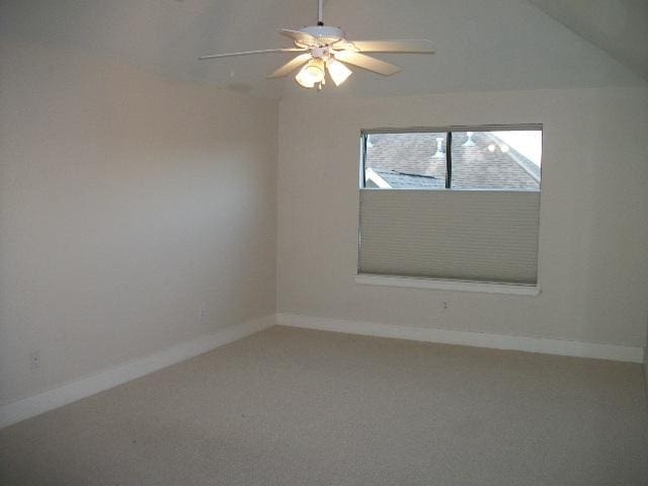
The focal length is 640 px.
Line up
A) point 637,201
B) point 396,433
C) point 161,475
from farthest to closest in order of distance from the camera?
point 637,201
point 396,433
point 161,475

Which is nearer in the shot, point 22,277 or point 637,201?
point 22,277

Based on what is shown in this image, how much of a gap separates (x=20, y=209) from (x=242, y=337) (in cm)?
275

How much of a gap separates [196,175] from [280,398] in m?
2.10

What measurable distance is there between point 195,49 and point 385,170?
7.49 feet

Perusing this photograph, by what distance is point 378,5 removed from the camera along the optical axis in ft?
18.4

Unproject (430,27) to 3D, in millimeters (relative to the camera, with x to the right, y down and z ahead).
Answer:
(927, -1867, 5520)

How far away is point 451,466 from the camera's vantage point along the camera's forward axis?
3.36 m

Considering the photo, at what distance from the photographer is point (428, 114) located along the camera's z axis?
19.7 feet

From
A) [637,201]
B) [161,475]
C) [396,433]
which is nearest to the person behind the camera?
[161,475]

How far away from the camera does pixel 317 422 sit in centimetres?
396

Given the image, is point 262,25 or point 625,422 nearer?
point 625,422

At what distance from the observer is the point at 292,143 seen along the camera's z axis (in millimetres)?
6602

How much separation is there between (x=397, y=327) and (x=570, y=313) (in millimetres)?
1601

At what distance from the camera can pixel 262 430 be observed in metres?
3.81

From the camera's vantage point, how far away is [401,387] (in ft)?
15.4

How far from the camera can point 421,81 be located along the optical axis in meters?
5.89

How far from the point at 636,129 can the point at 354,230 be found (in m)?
2.66

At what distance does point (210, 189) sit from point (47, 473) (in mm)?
2951

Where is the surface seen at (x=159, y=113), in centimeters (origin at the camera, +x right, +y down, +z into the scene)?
(-128, -100, 494)

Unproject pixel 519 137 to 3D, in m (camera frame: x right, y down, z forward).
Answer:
(1.78, -0.96, 5.77)

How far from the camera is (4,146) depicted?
12.1 feet
